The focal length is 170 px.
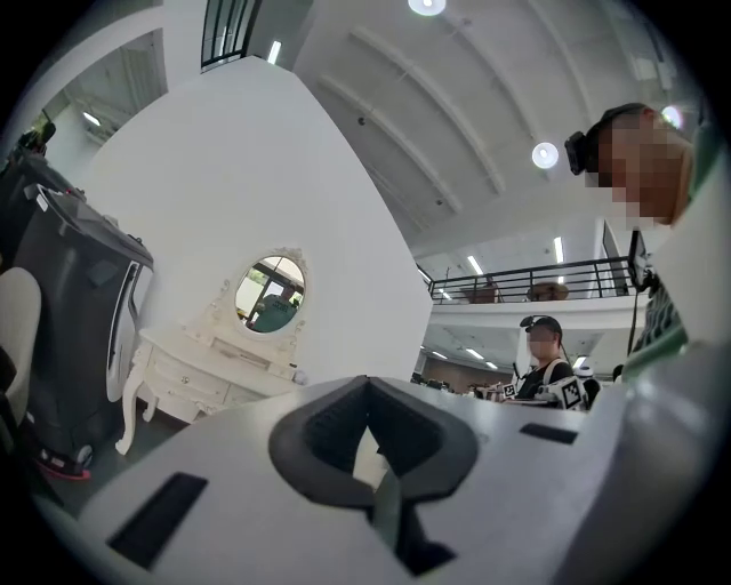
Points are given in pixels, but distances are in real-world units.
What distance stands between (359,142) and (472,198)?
400.4cm

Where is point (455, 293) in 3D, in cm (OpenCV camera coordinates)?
(242.4, 0.7, 431.8)

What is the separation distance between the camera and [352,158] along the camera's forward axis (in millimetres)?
1623

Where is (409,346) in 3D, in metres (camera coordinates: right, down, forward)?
(0.520, 0.632, 1.928)

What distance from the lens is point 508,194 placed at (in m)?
3.930

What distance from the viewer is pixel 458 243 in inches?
206.19

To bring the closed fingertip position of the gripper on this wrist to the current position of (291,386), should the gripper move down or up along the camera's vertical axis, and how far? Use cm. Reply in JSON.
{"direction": "down", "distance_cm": 55.9}

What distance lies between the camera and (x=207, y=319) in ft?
2.852

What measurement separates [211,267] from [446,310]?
444.7 centimetres

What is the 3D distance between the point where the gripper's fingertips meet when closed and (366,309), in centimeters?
148.1

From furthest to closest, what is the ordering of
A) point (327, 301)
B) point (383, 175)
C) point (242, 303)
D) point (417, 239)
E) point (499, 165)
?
point (417, 239) > point (383, 175) > point (499, 165) > point (327, 301) > point (242, 303)

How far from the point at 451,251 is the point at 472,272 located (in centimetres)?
140.1

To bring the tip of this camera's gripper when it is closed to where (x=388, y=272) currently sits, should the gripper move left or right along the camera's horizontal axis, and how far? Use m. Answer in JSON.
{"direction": "right", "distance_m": 0.245}

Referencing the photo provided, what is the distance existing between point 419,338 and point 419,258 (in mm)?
4981

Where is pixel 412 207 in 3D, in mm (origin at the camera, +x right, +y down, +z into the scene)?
(1723, -3074, 5697)

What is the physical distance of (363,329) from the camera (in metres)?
1.560

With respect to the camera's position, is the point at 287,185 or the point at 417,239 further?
the point at 417,239

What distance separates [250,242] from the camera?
41.49 inches

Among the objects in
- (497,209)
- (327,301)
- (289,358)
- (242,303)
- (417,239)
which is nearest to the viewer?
(242,303)

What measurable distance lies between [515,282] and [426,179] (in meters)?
3.961

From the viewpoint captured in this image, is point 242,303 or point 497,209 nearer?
point 242,303

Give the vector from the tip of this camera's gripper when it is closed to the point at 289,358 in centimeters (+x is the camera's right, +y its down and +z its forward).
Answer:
(-55.8, 42.6, 104.8)

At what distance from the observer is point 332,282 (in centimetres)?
140.6

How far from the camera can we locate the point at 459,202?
16.366 feet

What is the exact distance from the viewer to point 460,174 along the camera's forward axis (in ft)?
13.948

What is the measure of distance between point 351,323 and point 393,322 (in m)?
0.520

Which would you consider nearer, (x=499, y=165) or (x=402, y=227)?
(x=499, y=165)
